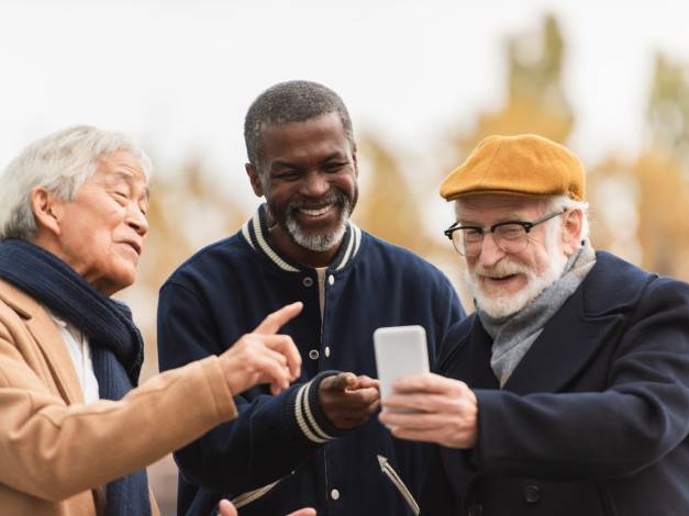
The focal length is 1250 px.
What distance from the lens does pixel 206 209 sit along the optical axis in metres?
28.1

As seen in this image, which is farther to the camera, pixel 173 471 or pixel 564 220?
pixel 173 471

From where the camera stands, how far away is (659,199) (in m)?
25.9

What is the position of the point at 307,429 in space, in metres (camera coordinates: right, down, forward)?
(-0.12, 0.53, 3.89)

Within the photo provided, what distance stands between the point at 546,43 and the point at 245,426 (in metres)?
26.4

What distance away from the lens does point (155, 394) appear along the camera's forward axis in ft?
11.0

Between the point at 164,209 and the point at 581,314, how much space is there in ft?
81.3

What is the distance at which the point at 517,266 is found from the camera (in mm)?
3745

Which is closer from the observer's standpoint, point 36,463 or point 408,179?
point 36,463

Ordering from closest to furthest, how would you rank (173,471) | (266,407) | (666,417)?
(666,417) → (266,407) → (173,471)

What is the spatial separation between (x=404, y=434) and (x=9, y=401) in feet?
3.53

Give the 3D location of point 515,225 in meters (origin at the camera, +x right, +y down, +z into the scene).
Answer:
(0.51, -0.10, 3.73)

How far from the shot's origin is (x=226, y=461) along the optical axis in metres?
4.02

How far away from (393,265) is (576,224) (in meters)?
0.98

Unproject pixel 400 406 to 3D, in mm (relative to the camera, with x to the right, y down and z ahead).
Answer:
(144, 383, 3227)

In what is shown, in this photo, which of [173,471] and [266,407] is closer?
[266,407]

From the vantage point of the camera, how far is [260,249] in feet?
14.7

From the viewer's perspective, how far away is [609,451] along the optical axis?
326 cm

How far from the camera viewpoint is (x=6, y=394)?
339cm

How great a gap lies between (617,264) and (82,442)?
64.7 inches

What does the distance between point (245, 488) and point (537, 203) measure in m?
1.35

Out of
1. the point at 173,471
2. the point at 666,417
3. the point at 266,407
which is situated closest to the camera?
the point at 666,417

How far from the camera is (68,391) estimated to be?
3705mm
